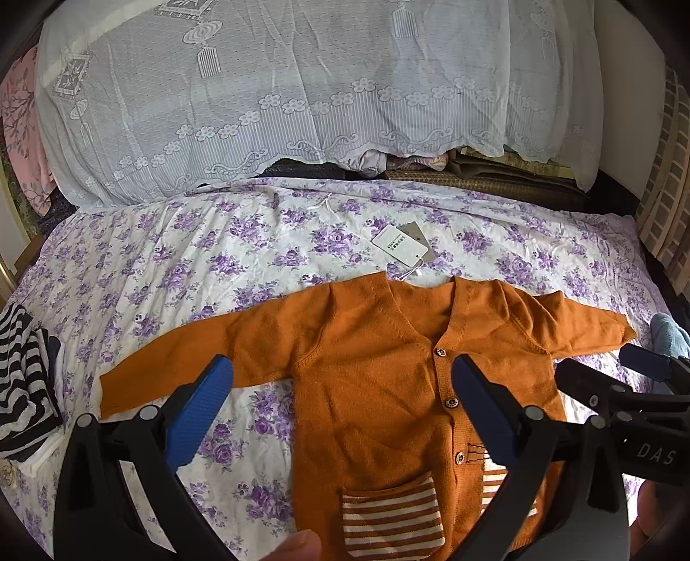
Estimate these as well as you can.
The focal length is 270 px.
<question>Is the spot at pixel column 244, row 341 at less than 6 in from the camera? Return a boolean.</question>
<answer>False</answer>
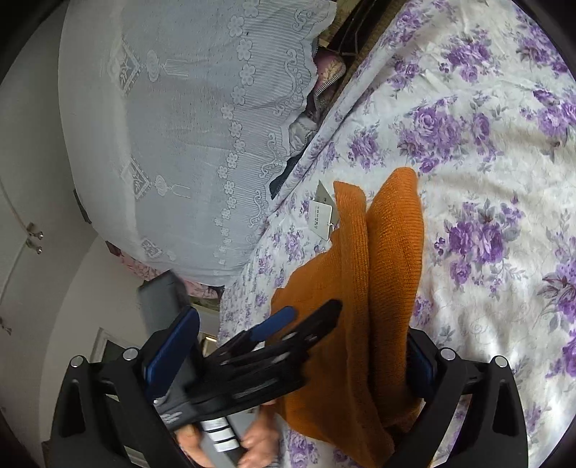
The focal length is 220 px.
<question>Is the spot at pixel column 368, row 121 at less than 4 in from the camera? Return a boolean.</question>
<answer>False</answer>
